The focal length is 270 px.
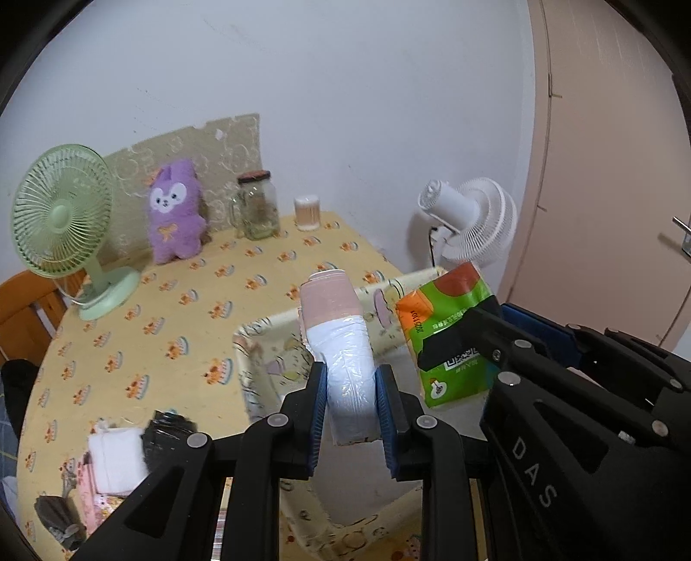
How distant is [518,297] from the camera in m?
1.119

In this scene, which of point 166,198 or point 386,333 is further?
point 166,198

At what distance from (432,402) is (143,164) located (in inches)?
27.62

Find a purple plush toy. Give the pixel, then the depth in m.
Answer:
(175, 212), 0.440 m

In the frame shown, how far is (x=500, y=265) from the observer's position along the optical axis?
113.7 cm

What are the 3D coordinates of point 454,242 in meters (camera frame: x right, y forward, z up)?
(0.301, 0.703, 0.169)

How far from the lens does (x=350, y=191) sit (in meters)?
0.689

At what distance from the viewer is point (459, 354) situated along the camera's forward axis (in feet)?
0.426

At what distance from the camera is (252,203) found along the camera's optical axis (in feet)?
1.626

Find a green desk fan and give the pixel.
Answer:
[65, 216]

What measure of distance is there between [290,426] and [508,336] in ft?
0.305

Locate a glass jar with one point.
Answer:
[257, 205]

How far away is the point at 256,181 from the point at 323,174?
0.720 ft

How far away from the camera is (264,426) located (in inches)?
2.91

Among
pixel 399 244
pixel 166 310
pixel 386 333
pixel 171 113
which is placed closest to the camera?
pixel 386 333

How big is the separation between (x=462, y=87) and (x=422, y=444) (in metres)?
0.961

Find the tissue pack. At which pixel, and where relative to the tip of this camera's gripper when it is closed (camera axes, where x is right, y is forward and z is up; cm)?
(448, 305), offset (5.5, 1.1, 3.3)

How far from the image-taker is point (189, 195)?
0.453 meters

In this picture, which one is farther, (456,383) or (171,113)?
(171,113)

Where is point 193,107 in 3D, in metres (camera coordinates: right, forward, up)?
(-0.347, 0.399, 0.436)

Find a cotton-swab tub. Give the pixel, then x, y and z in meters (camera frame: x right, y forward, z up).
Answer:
(308,212), at (-0.087, 0.549, 0.195)

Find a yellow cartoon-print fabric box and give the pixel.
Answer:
(259, 367)

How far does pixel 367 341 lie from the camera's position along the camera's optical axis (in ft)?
0.431
